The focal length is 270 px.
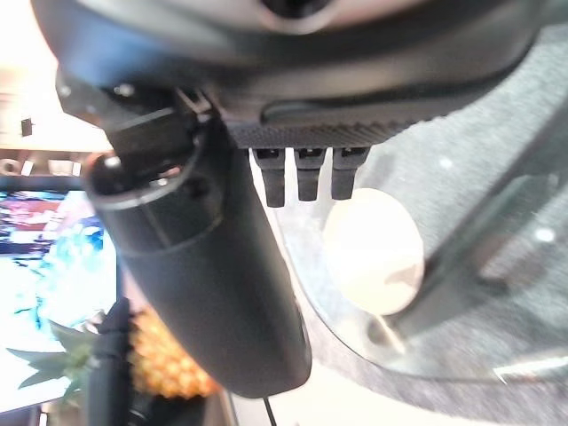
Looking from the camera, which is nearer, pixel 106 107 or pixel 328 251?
pixel 106 107

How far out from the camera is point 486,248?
273mm

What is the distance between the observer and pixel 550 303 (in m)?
0.233

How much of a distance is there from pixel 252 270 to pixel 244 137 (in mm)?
32

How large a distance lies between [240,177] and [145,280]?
3.2 centimetres

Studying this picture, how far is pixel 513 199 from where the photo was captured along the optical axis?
0.815ft

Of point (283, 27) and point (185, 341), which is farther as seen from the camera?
point (185, 341)

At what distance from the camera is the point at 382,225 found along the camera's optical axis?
0.364 m

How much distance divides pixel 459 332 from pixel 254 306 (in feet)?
1.117

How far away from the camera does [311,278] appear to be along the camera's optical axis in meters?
0.561

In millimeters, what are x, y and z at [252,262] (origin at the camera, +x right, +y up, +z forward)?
(-7, -10, 64)

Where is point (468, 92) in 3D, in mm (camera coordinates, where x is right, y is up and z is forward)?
(31, 21, 44)

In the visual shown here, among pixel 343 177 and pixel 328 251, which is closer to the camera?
pixel 343 177

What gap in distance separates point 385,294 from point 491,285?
125 millimetres

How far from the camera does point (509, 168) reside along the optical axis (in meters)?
0.249

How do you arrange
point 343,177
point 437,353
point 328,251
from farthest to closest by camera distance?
point 328,251
point 437,353
point 343,177

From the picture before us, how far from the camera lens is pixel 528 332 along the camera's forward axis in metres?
0.250

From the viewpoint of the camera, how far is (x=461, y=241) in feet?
0.965

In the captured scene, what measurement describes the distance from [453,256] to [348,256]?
0.512 feet

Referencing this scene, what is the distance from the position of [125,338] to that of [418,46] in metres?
0.256

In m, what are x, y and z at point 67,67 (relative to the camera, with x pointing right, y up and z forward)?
(-0.035, 0.026, 0.044)

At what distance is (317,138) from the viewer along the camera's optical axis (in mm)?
68

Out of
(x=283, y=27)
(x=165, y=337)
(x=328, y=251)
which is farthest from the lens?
(x=328, y=251)
